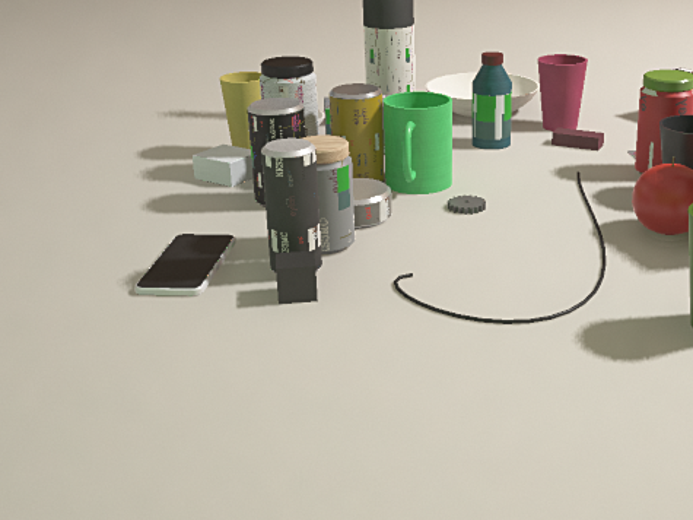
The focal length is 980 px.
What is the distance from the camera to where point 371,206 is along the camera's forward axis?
43.77 inches

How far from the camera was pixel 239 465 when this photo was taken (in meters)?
0.72

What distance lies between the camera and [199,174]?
1.30 m

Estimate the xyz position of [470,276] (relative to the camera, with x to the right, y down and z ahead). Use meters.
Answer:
(0.125, 0.017, 0.991)

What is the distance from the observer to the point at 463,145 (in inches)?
55.08

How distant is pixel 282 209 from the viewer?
975 mm

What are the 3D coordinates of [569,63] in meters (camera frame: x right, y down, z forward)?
(0.336, -0.297, 1.453)

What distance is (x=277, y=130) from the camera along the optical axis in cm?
114.8

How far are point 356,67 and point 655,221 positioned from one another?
37.45 inches

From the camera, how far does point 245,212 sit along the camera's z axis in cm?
118.6

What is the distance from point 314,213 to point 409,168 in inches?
8.71

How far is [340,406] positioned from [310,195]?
26.6cm

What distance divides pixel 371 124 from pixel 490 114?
0.22 metres

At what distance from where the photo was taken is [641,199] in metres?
1.04

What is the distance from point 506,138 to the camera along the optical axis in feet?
4.51

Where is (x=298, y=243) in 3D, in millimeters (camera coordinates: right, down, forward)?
(-47, -17, 989)
